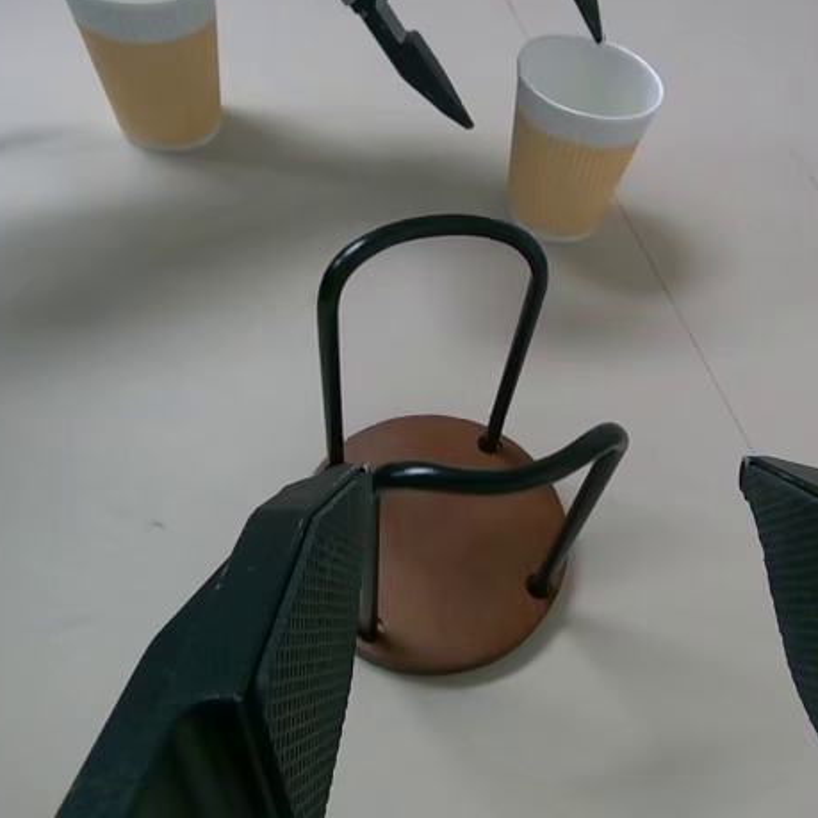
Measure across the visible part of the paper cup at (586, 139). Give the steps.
Actual size ~ 6.1 cm
Edges: (513, 134), (636, 143)
Apparent size = sqrt((636 - 513)**2 + (143 - 134)**2) = 123 px
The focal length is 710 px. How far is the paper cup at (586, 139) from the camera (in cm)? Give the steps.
Distance from the camera = focal length * actual size / apparent size = 710 * 6.1 / 123 = 35.2 cm
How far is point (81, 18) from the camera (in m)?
0.312
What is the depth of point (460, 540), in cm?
26.3
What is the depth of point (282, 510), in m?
0.080
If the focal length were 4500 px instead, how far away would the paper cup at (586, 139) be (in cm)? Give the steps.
Distance from the camera = focal length * actual size / apparent size = 4500 * 6.1 / 123 = 223.2 cm
